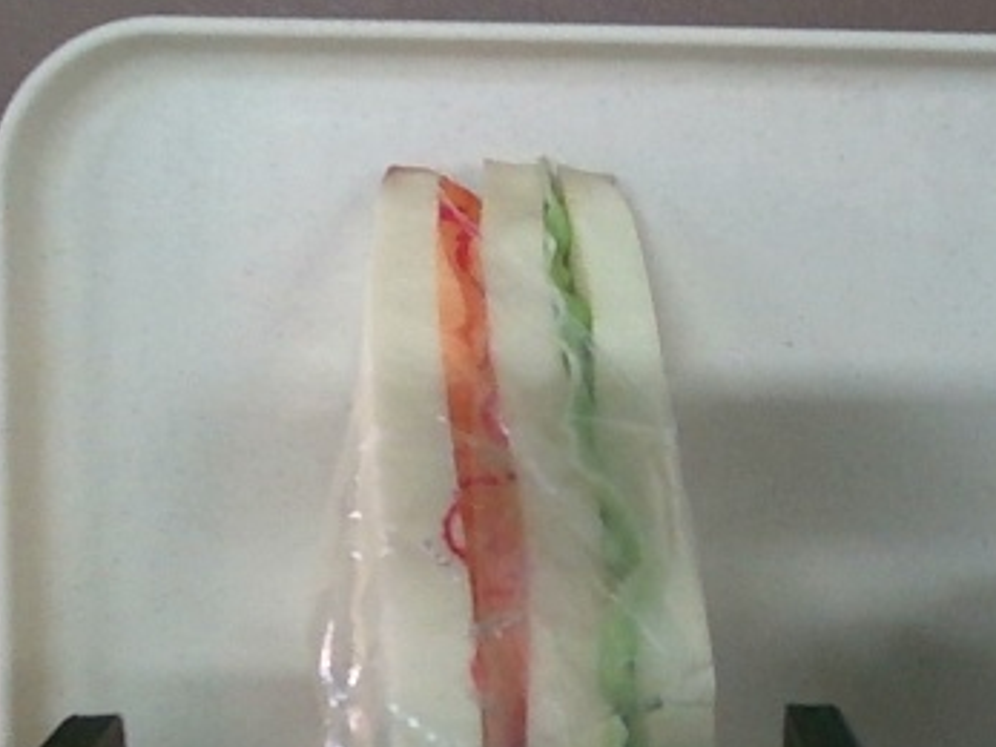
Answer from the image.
- By how much, and which way, is the tray located at column 983, row 305 off to the side of the gripper (cm)?
- The sideways correction needed to align the end effector with the tray located at column 983, row 305 is 10 cm to the right.
- By how much, and which way, is the sandwich located at column 509, row 593 off to the side of the gripper (cm)?
- The sideways correction needed to align the end effector with the sandwich located at column 509, row 593 is 1 cm to the right.
- Forward distance along the gripper's pointing direction, fingertips to the tray located at column 983, row 305 (cm)?
- Depth-wise, along the approach, the tray located at column 983, row 305 lies in front of the fingers by 6 cm.
